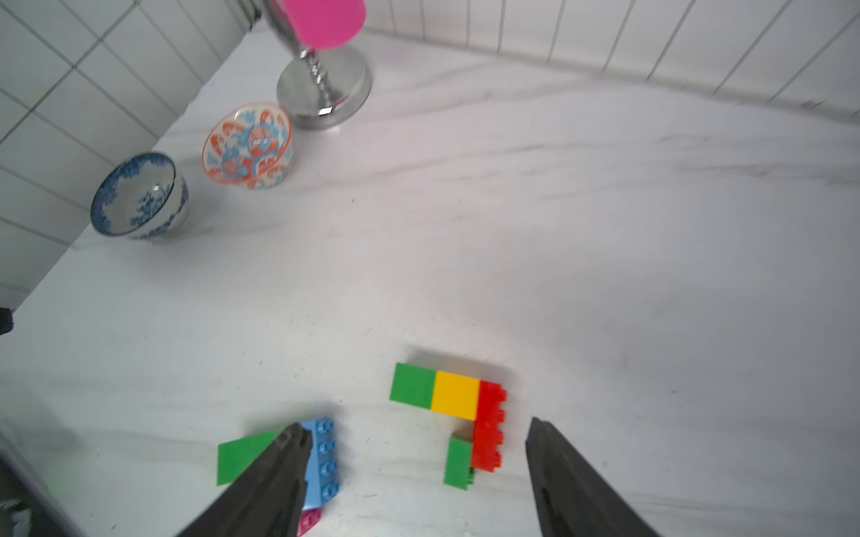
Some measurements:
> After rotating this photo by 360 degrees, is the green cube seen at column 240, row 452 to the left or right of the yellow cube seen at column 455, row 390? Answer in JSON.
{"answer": "left"}
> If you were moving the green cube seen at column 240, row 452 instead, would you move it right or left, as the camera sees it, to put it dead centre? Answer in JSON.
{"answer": "right"}
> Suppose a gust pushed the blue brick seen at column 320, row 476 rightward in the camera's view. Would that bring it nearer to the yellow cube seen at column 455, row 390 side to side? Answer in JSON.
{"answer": "yes"}
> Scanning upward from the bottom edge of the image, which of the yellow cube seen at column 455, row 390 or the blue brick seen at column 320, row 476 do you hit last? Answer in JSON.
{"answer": "the yellow cube"}
